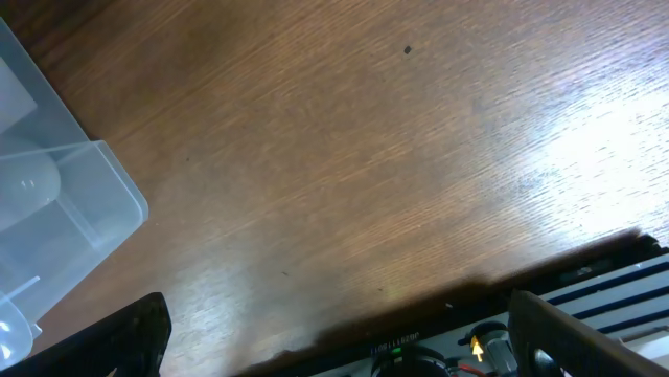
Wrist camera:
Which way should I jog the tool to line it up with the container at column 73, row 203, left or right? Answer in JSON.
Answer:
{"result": "left"}
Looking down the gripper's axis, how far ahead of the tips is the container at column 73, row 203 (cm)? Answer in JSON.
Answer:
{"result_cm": 18.5}
